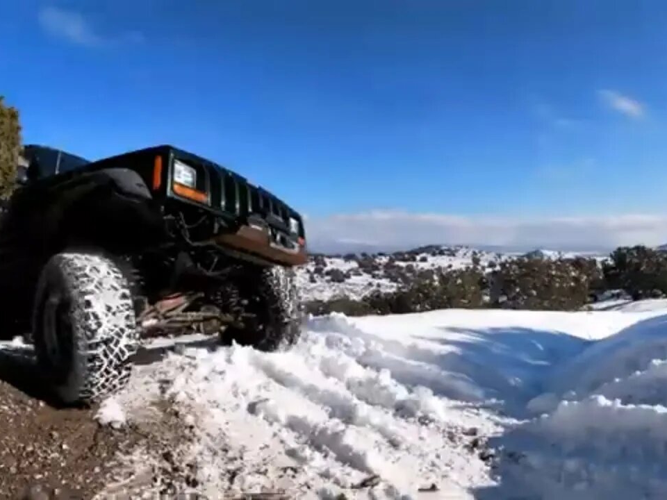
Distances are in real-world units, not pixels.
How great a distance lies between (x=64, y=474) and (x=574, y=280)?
677 inches

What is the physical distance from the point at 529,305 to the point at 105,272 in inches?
576

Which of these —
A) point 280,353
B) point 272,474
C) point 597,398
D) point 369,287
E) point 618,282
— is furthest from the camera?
point 369,287

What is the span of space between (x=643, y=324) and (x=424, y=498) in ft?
15.9

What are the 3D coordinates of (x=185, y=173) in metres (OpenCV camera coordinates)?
(-0.90, -0.47, 4.20)

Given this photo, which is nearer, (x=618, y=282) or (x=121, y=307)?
(x=121, y=307)

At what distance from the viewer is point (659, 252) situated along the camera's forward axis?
22.9 meters

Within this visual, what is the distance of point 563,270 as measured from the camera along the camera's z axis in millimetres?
18839

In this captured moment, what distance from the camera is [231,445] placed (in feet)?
12.7

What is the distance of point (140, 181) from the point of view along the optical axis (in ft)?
13.2

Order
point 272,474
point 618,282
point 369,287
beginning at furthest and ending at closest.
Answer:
1. point 369,287
2. point 618,282
3. point 272,474

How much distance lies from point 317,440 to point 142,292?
1782mm

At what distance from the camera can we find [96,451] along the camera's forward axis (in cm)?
355

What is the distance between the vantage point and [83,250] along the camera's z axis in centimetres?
442

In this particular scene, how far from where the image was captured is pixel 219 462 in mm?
3619

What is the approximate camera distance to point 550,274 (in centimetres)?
1837

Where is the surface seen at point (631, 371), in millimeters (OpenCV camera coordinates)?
(2345, 961, 5362)

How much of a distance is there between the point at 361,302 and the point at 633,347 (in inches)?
466

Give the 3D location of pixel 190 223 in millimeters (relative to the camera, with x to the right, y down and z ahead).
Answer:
(-899, -164, 4361)

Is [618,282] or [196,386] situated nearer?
[196,386]

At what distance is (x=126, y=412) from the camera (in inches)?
161

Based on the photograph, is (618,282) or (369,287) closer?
(618,282)

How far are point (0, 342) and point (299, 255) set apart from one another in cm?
287
